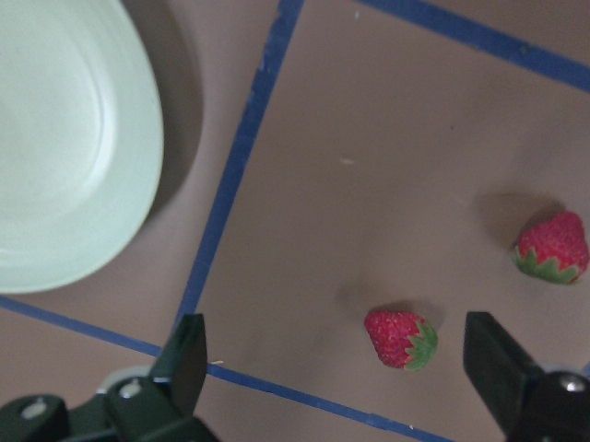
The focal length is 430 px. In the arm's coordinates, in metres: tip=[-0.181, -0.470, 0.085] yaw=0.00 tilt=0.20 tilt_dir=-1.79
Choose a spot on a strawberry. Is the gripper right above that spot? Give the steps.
Strawberry: at (404, 340)
Spot straight below the gripper: (332, 235)
Error right in the picture ≈ 0.038 m
Error up in the picture ≈ -0.052 m
Picture right, in the arm's axes = (cos(yaw), sin(yaw)) = (cos(0.00), sin(0.00)) = (1.000, 0.000)
Picture up, in the arm's axes = (-sin(yaw), cos(yaw)) = (0.000, 1.000)
Move = error right · picture right + error up · picture up = 0.038 · (1.000, 0.000) + (-0.052) · (0.000, 1.000) = (0.038, -0.052) m
New position = tip + move = (-0.181, -0.470) + (0.038, -0.052) = (-0.143, -0.522) m
Length of the move = √(0.038² + (-0.052)²) = 0.064 m
Lined up (within 0.02 m)? 0.064 ≥ 0.02, so no
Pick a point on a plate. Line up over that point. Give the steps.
Plate: at (83, 145)
Spot straight below the gripper: (332, 235)
Error right in the picture ≈ -0.123 m
Error up in the picture ≈ 0.052 m
Picture right, in the arm's axes = (cos(yaw), sin(yaw)) = (cos(0.00), sin(0.00)) = (1.000, 0.000)
Picture up, in the arm's axes = (-sin(yaw), cos(yaw)) = (0.000, 1.000)
Move = error right · picture right + error up · picture up = -0.123 · (1.000, 0.000) + 0.052 · (0.000, 1.000) = (-0.123, 0.052) m
New position = tip + move = (-0.181, -0.470) + (-0.123, 0.052) = (-0.304, -0.418) m
Length of the move = √((-0.123)² + 0.052²) = 0.134 m
Already lined up (within 0.02 m)? 0.134 ≥ 0.02, so no
